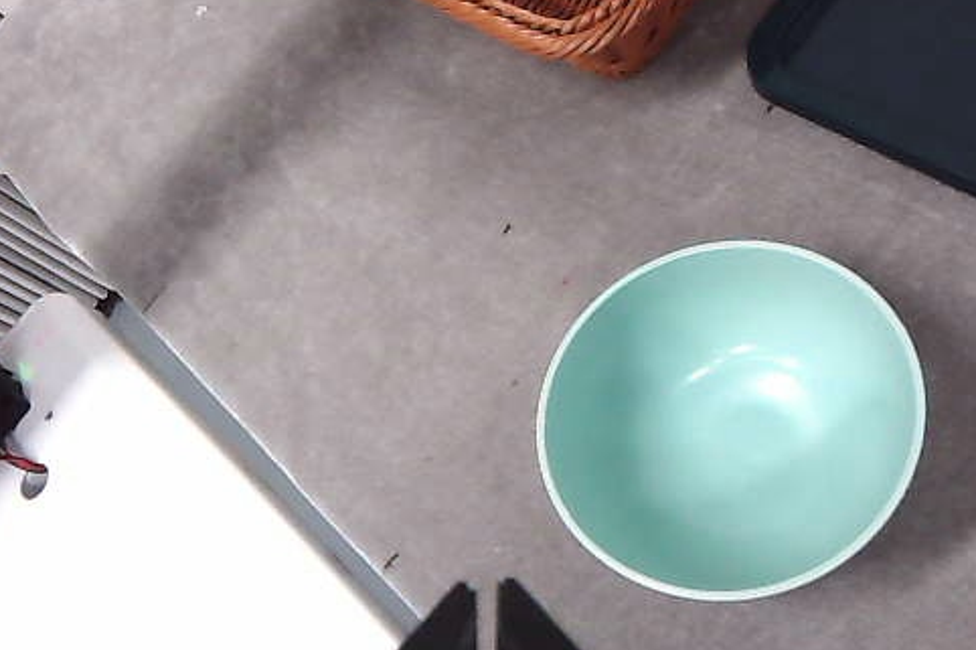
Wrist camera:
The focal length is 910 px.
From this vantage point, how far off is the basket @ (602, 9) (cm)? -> Around 35.3 cm.
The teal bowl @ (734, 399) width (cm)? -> Around 11.9 cm.
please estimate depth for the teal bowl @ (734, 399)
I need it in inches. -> Around 13.3 in.
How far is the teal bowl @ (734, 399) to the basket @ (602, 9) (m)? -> Around 0.159 m.
